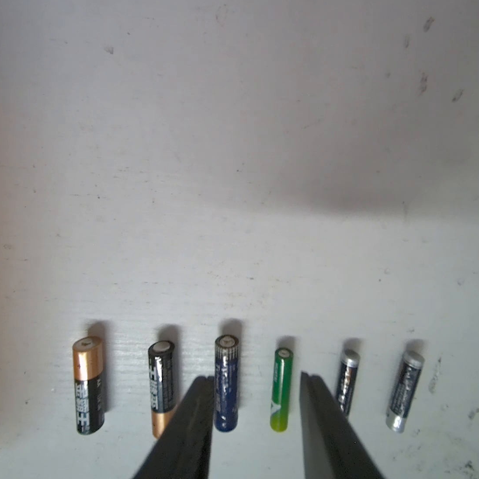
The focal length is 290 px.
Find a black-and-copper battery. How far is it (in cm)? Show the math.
Pixel: (89, 355)
Edge pixels: (87, 337), (91, 433)
Span in the image = √((91 - 87)² + (433 - 337)²) = 96 px
Real span ≈ 5.0 cm
Depth = focal length · real span / span in the image = 290 · 5.0 / 96 = 15.1 cm
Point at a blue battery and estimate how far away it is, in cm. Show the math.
Pixel: (226, 383)
Edge pixels: (226, 431), (227, 335)
Span in the image = √((227 - 226)² + (431 - 335)²) = 96 px
Real span ≈ 5.0 cm
Depth = focal length · real span / span in the image = 290 · 5.0 / 96 = 15.1 cm
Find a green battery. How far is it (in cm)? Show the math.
Pixel: (284, 355)
Edge pixels: (278, 431), (284, 348)
Span in the image = √((284 - 278)² + (431 - 348)²) = 83 px
Real span ≈ 4.5 cm
Depth = focal length · real span / span in the image = 290 · 4.5 / 83 = 15.7 cm
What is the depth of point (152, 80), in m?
0.141
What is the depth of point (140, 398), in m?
0.171
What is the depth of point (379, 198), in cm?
15.0
